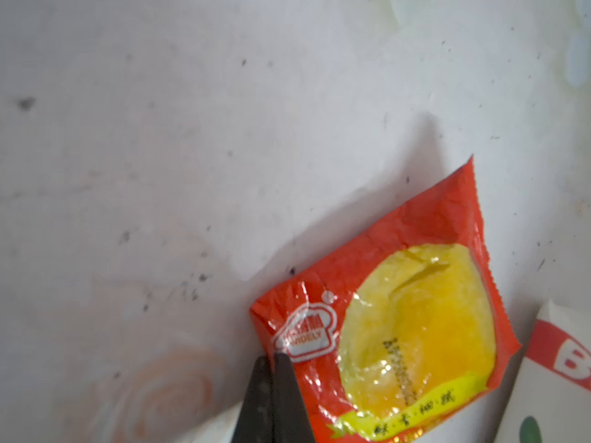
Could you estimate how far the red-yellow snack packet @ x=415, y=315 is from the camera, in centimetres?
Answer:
10.6
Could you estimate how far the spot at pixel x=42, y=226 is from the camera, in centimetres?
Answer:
6.4
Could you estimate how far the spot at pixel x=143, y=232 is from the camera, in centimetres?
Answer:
7.5
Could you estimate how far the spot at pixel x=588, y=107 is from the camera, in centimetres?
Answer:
21.5
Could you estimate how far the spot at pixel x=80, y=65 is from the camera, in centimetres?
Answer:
6.3
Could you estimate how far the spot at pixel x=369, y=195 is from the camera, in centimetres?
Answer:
11.6
